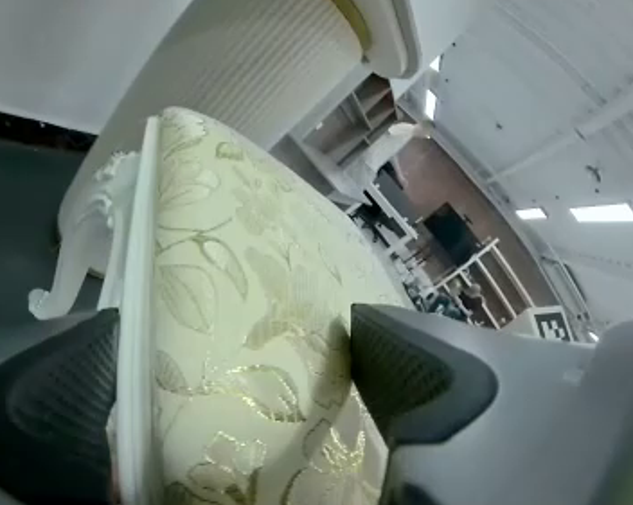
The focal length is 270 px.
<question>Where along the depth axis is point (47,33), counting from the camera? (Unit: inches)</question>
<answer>~14.2 inches</answer>
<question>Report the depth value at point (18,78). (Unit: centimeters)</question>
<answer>~36.5 centimeters</answer>
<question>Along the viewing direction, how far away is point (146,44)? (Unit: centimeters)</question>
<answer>~64.1 centimeters</answer>
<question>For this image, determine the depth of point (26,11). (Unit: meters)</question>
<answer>~0.257 meters</answer>
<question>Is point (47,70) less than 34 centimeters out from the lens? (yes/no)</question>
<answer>no</answer>
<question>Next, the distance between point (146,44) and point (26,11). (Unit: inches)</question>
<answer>~17.3 inches</answer>
